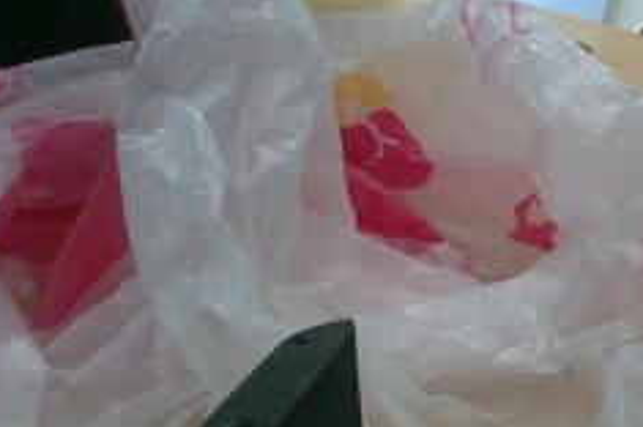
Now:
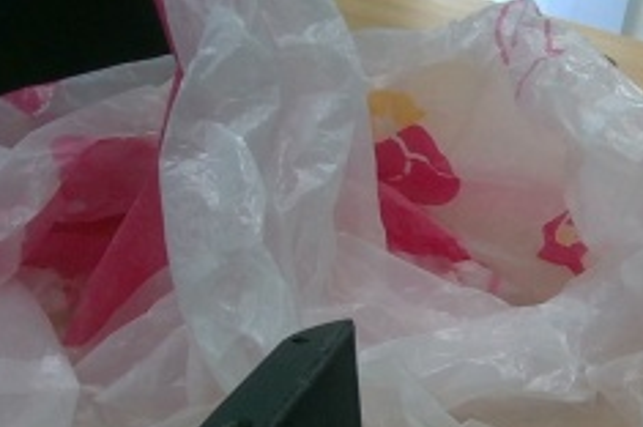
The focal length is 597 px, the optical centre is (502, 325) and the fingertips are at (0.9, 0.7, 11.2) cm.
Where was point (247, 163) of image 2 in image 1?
[205, 137]
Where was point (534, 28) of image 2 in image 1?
[500, 9]
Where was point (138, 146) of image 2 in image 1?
[102, 129]
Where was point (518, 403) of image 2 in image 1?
[488, 377]
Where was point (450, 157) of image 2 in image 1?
[421, 141]
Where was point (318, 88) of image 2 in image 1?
[278, 65]
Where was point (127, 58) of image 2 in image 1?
[91, 43]
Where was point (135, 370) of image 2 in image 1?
[103, 352]
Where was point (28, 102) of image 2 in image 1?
out of view
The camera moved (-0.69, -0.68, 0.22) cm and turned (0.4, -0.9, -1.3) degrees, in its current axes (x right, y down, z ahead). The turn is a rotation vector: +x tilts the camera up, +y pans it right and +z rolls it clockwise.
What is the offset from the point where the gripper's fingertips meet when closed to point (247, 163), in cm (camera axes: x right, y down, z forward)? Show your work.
Match in image 1: (205, 137)
Lens distortion: small
Corrected for the turn = (205, 137) rotated by (-0.4, 0.9, 1.3) degrees = (221, 136)
Shift in y = 136 - 163 = -27 px
Pixels from centre = 136 - 325 = -189 px
Depth = (focal length * move down - pixels from centre * move ahead) / shift = (597 * (-0.68) - (-189) * 0.22) / (-27) = (-405.96 - (-41.58)) / (-27) = -364.38 / (-27) = 13.5 cm
Right of the camera = (x - centre x) * depth / focal length = (247 - 502) * 13.5 / 597 = -5.8 cm
Down from the camera = (y - centre y) * depth / focal length = (163 - 325) * 13.5 / 597 = -3.7 cm
Offset = (right, down, depth) - fingertips = (-5.8, -3.7, 13.5) - (0.9, 0.7, 11.2) = (-6.7, -4.4, 2.3) cm
Between the fingers? no
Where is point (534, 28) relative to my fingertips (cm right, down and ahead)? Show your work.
Match in image 1: (500, 9)
Lens distortion: small
Corrected for the turn = (500, 9) rotated by (-0.4, 0.9, 1.3) degrees = (516, 14)
Shift in x = 516 - 534 = -18 px
Pixels from centre = 516 - 502 = 14 px
Depth = (focal length * move right - pixels from centre * move ahead) / shift = (597 * (-0.69) - 14 * 0.22) / (-18) = (-411.93 - 3.08) / (-18) = -415.01 / (-18) = 23.1 cm
Right of the camera = (x - centre x) * depth / focal length = (534 - 502) * 23.1 / 597 = 1.2 cm
Down from the camera = (y - centre y) * depth / focal length = (28 - 325) * 23.1 / 597 = -11.5 cm
Offset = (right, down, depth) - fingertips = (1.2, -11.5, 23.1) - (0.9, 0.7, 11.2) = (0.3, -12.2, 11.9) cm
Between the fingers? no
